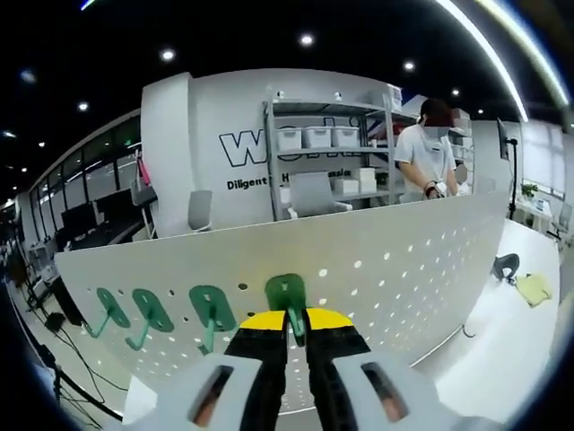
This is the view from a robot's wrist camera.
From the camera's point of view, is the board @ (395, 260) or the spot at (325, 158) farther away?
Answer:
The spot at (325, 158)
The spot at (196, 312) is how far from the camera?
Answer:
11 cm
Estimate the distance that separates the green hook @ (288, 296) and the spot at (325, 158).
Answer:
264 cm
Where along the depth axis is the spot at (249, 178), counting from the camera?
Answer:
242 cm
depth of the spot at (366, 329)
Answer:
15 cm
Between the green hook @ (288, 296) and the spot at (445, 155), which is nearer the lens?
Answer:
The green hook @ (288, 296)
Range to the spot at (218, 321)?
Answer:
12 cm
